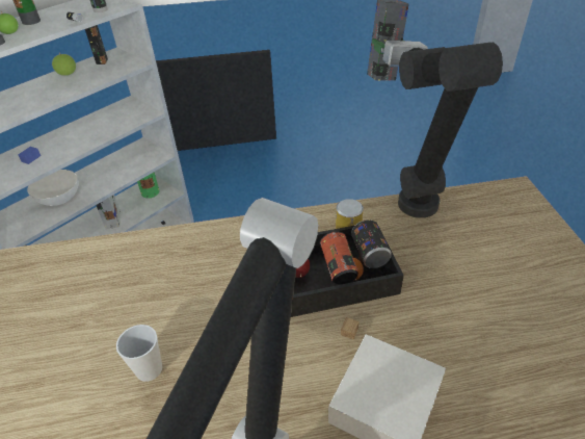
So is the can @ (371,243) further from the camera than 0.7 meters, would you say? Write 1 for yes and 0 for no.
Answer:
1
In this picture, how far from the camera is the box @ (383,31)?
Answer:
1.45 meters.
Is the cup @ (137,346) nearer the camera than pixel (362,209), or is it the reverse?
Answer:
The cup @ (137,346).
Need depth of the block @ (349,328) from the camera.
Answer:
1.14 meters.
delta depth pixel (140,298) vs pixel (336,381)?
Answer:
0.19 meters.
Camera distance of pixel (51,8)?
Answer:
1.80 meters.
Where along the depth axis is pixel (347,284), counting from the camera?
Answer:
1.18 meters.
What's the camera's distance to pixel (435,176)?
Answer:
1.36 meters.
